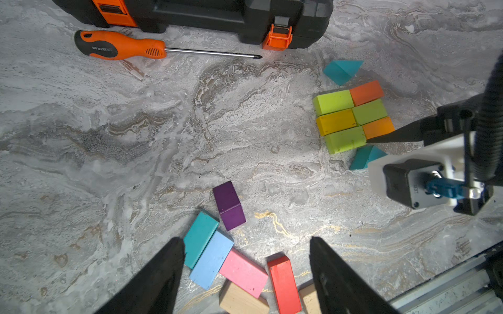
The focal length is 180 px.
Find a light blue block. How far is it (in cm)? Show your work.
Position in the image: (217, 250)
Opposite edges: (202, 254), (221, 265)
Size in the image = √((221 − 202)² + (265 − 254)²) = 22 px
Actual size ≈ 2.9 cm
Depth = focal length × actual size ÷ size in the image = 180 × 2.9 ÷ 22 = 23.7 cm
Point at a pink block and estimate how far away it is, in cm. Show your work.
Position in the image: (240, 269)
Opposite edges: (225, 260), (263, 286)
Size in the image = √((263 − 225)² + (286 − 260)²) = 46 px
Actual size ≈ 6.1 cm
Depth = focal length × actual size ÷ size in the image = 180 × 6.1 ÷ 46 = 23.9 cm
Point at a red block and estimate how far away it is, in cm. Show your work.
Position in the image: (280, 266)
Opposite edges: (273, 289), (295, 283)
Size in the image = √((295 − 273)² + (289 − 283)²) = 23 px
Actual size ≈ 3.0 cm
Depth = focal length × actual size ÷ size in the image = 180 × 3.0 ÷ 23 = 23.5 cm
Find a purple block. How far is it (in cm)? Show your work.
Position in the image: (224, 192)
Opposite edges: (218, 210), (239, 201)
Size in the image = √((239 − 218)² + (210 − 201)²) = 23 px
Actual size ≈ 2.9 cm
Depth = focal length × actual size ÷ size in the image = 180 × 2.9 ÷ 23 = 22.7 cm
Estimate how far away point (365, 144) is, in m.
0.281
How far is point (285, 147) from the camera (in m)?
0.274
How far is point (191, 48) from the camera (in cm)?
27.9
